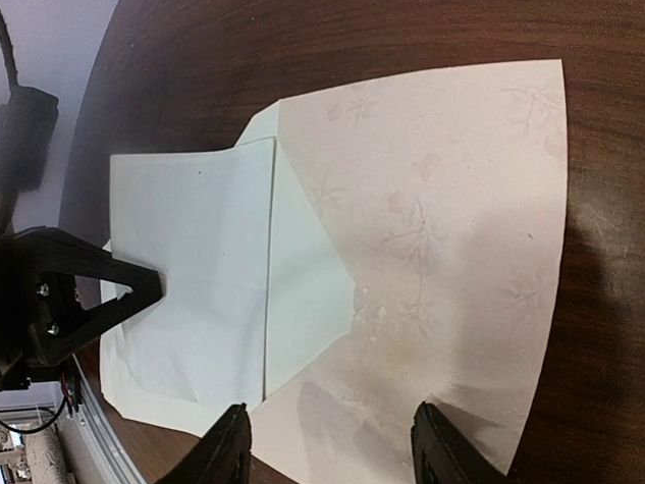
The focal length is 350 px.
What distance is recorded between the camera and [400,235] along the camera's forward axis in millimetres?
104

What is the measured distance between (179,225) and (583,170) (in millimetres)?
164

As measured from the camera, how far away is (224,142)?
0.17m

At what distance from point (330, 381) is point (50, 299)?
0.14 meters

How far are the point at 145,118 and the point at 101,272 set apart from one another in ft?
0.51

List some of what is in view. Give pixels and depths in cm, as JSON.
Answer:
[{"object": "envelope", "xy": [443, 221], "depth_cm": 9.6}, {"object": "letter", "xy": [194, 272], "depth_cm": 16.1}]

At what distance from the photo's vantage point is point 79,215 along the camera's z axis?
14.69 inches

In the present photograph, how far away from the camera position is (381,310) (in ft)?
0.35

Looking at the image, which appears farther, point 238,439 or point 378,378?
point 378,378

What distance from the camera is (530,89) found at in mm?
80

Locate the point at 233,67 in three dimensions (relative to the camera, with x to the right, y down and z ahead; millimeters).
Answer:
(-49, -96, 169)

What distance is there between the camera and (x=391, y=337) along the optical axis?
103 millimetres

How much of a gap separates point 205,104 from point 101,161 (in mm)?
224

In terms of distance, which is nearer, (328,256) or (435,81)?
(435,81)

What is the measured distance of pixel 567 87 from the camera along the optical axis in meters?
0.07

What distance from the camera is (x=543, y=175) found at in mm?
78

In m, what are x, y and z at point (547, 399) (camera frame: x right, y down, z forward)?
(0.060, 0.042, 0.072)

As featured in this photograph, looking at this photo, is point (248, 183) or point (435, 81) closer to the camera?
point (435, 81)
